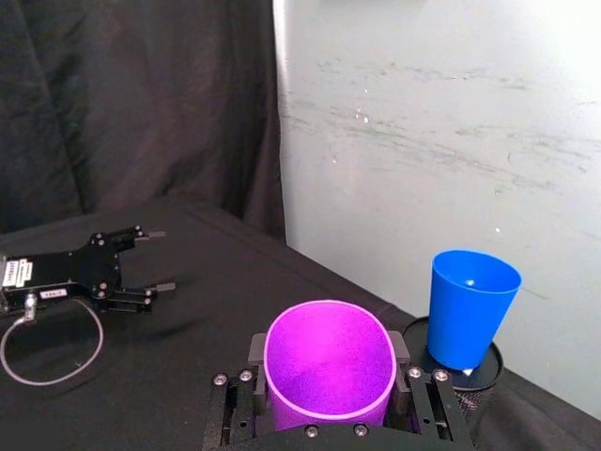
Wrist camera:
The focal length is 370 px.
the point at 331,325 observed depth ... 16.5 centimeters
depth at the blue cup located at 470,308 ... 26.2 centimeters
range to the purple cup located at 328,366 ... 17.0 centimeters
the point at 146,218 z-depth ... 76.0 centimeters
range to the point at 94,138 ... 75.6 centimeters
closest between the point at 342,112 and the point at 294,115 ... the point at 342,112
depth reading for the point at 275,209 ... 100.5 centimeters
